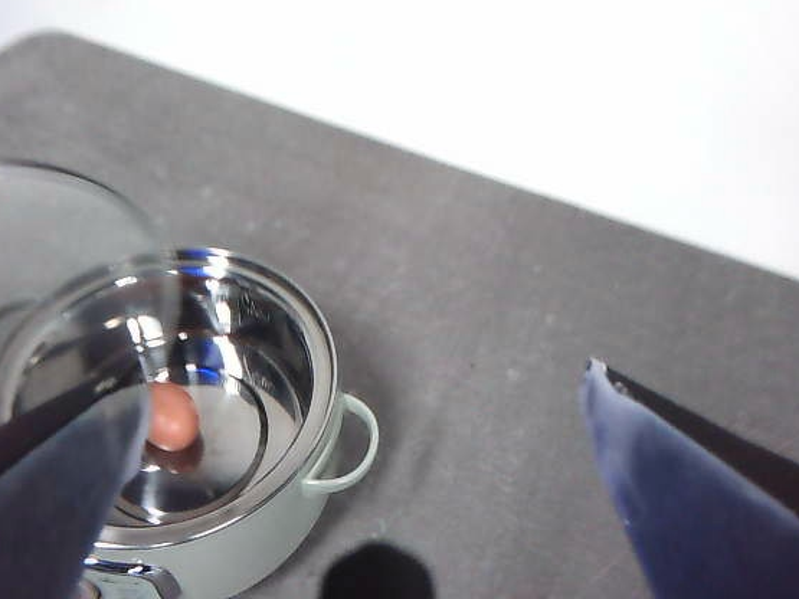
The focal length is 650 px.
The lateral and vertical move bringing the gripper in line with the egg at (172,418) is 139 mm left and 209 mm down.
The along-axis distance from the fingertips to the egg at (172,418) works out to 278 mm.
